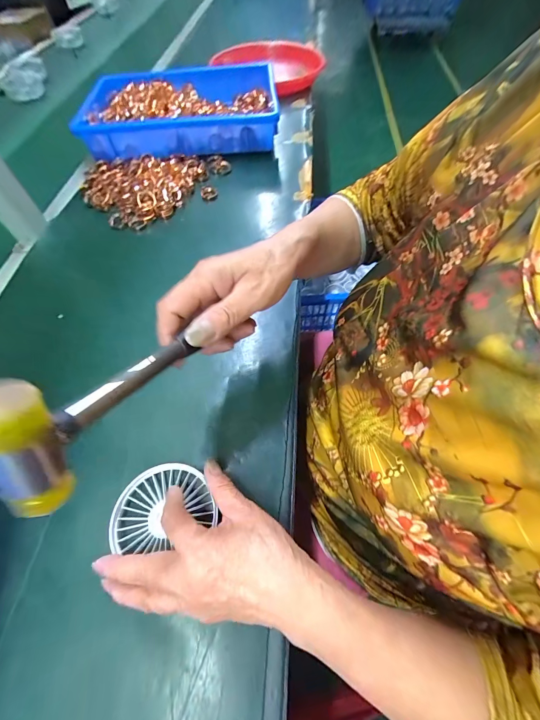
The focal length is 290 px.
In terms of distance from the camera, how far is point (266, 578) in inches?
7.68

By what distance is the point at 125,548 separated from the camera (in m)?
0.245

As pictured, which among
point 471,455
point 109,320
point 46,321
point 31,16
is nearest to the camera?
point 471,455

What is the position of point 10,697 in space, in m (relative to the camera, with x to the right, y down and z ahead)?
(-0.188, 0.243, 0.213)

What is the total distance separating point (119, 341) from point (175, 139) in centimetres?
37.1

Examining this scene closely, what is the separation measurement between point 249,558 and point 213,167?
600 millimetres

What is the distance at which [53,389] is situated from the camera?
0.457m

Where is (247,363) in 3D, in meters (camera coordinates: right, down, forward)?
(-0.025, 0.004, 0.338)

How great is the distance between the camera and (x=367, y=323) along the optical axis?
0.827ft

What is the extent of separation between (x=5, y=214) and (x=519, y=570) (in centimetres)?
63.2

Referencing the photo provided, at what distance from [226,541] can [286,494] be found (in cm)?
8.8

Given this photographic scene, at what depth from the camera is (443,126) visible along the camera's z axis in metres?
0.225

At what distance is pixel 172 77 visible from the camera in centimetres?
60.8

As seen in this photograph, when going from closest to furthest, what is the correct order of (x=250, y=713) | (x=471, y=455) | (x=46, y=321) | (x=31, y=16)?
(x=471, y=455), (x=250, y=713), (x=46, y=321), (x=31, y=16)

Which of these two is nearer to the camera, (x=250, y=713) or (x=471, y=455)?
(x=471, y=455)

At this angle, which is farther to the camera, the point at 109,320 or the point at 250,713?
the point at 109,320

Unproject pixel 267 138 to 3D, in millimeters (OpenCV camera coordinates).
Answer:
(-5, -409, 545)

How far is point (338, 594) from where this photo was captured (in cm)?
19.7

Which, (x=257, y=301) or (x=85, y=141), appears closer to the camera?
(x=257, y=301)

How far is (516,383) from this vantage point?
0.476ft

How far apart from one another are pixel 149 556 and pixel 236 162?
611 millimetres

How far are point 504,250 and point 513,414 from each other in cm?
8.5

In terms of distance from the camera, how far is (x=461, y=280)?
18.2 cm
